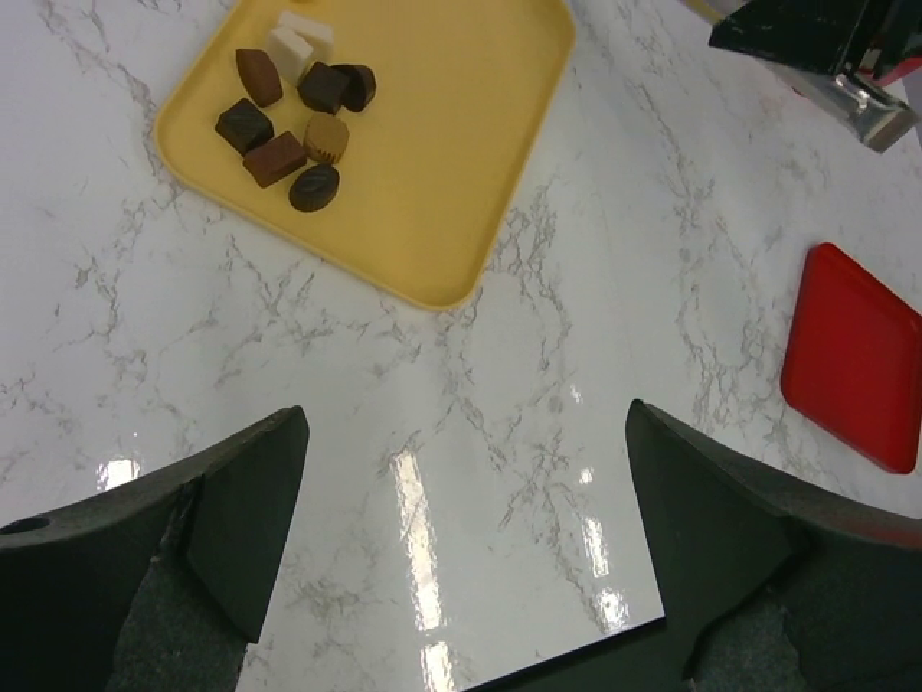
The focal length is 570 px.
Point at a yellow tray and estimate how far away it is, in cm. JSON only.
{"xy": [468, 71], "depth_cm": 43.7}
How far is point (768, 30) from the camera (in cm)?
31.9
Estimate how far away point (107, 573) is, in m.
0.071
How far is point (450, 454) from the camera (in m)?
0.376
